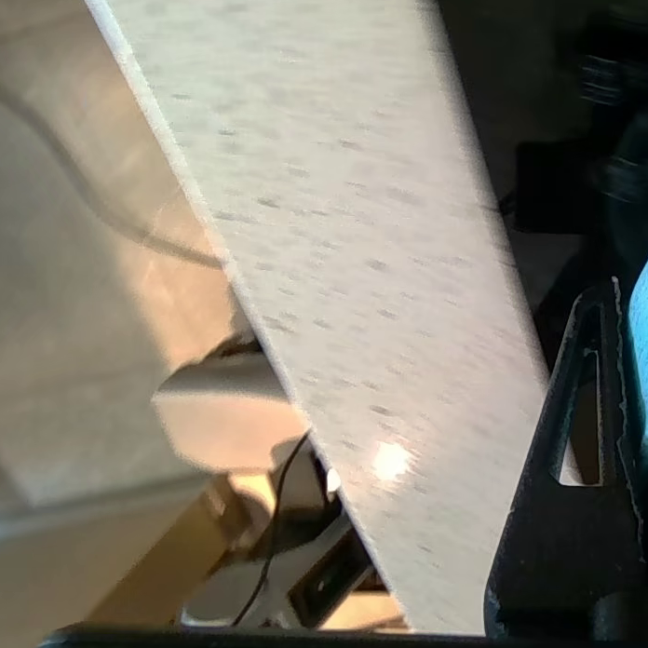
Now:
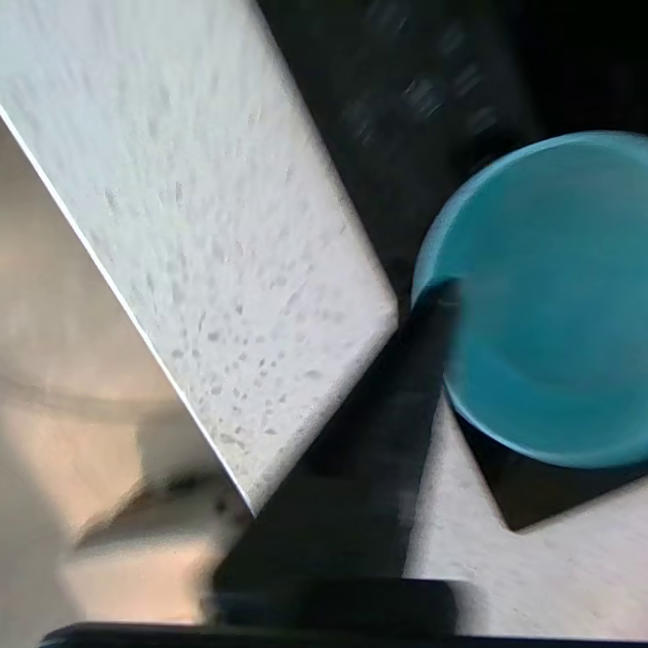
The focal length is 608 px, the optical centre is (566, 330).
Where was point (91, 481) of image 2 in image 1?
[186, 324]
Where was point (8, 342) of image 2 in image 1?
[122, 180]
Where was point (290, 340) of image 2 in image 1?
[348, 197]
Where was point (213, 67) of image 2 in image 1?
out of view
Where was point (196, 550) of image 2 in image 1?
[269, 404]
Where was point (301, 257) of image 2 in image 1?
[368, 99]
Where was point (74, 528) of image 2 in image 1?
[169, 363]
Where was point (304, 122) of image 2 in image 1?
out of view
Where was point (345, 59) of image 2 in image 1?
out of view
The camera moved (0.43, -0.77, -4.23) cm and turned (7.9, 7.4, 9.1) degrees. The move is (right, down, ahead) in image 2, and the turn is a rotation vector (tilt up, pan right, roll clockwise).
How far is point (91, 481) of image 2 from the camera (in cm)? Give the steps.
Same point in image 1: (186, 324)
Lens distortion: too large to triangulate
Estimated depth ≈ 105.0 cm
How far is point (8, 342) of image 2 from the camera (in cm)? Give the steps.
Same point in image 1: (122, 180)
Lens distortion: too large to triangulate
Estimated depth ≈ 98.8 cm
